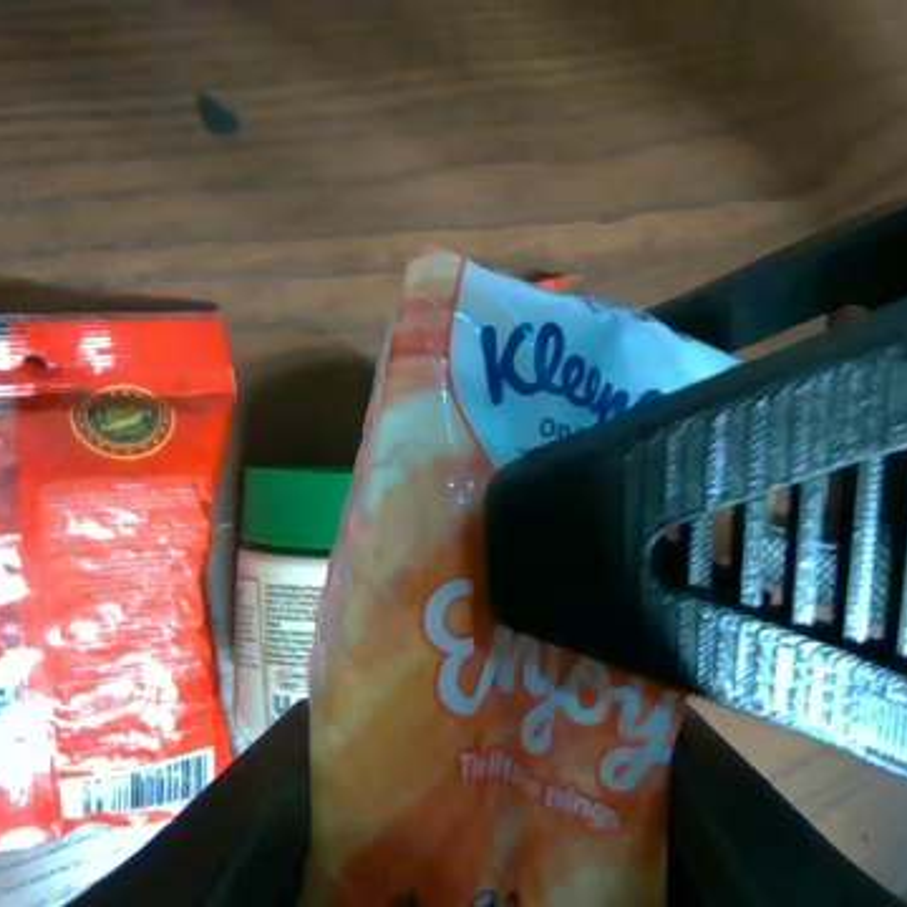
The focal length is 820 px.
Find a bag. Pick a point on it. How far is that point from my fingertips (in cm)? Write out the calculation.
Where the fingertips would meet: pixel (472, 744), depth ≈ 9.5 cm
Bag: pixel (28, 429), depth ≈ 23.3 cm
Forward = object depth - fingertip depth = 23.3 - 9.5 = 13.8 cm
Right of the fingertips ≈ -12.8 cm
Down from the fingertips ≈ -4.1 cm
Total distance = √(forward² + right² + down²) = √(13.8² + (-12.8)² + (-4.1)²) = 19.3 cm
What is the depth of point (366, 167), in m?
0.297
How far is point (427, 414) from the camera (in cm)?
8.0
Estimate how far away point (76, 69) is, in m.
0.259
